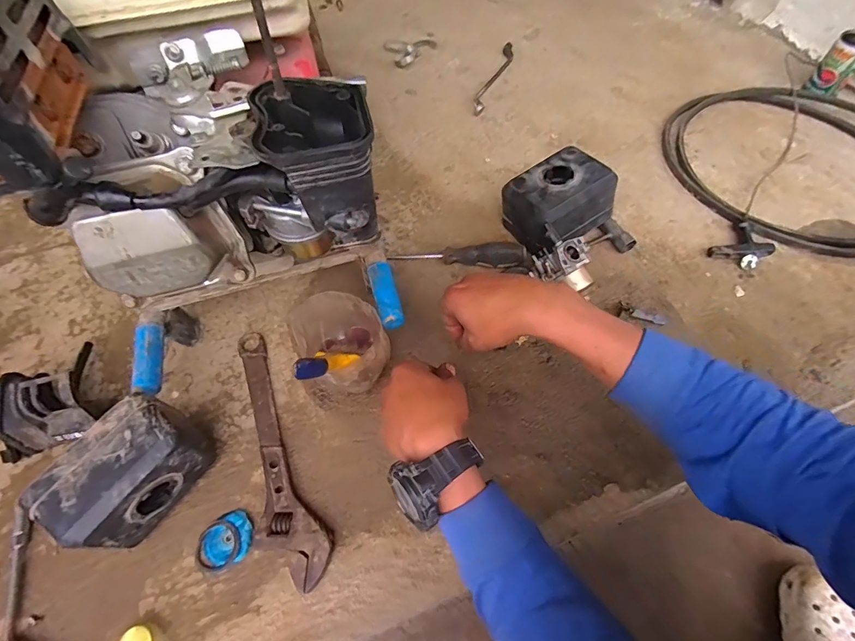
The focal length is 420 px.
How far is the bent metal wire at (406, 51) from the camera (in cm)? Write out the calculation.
Edge pixels: (383, 47), (437, 43)
Physical span across the line of sight ≈ 10.9 cm
Span in pixels = √((437 − 383)² + (47 − 43)²) = 54 px
Depth = focal length × physical span / span in pixels = 420 × 10.9 / 54 = 84.8 cm
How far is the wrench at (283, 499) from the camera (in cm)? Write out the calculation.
Edge pixels: (238, 342), (321, 579)
Physical span across the line of sight ≈ 27.7 cm
Span in pixels = √((321 − 238)² + (579 − 342)²) = 251 px
Depth = focal length × physical span / span in pixels = 420 × 27.7 / 251 = 46.4 cm
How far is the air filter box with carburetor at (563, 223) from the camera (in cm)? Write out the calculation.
Edge pixels: (527, 169), (589, 285)
Physical span across the line of sight ≈ 17.2 cm
Span in pixels = √((589 − 527)² + (285 − 169)²) = 132 px
Depth = focal length × physical span / span in pixels = 420 × 17.2 / 132 = 54.7 cm
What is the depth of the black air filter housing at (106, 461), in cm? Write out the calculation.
Edge pixels: (57, 544), (186, 415)
Physical span across the line of sight ≈ 18.1 cm
Span in pixels = √((186 − 57)² + (544 − 415)²) = 182 px
Depth = focal length × physical span / span in pixels = 420 × 18.1 / 182 = 41.8 cm
